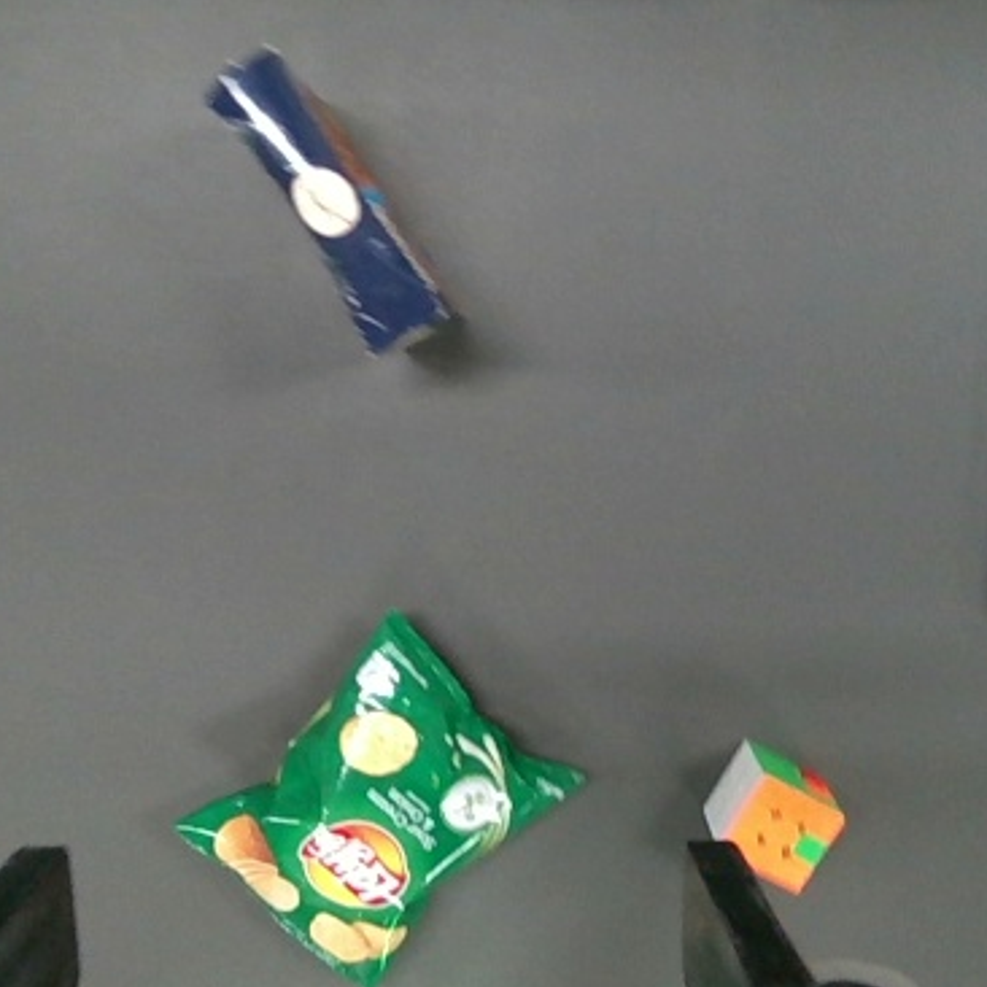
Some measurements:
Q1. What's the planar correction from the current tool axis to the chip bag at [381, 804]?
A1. 23 mm left, 185 mm down

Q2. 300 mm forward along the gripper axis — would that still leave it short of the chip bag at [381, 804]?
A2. yes

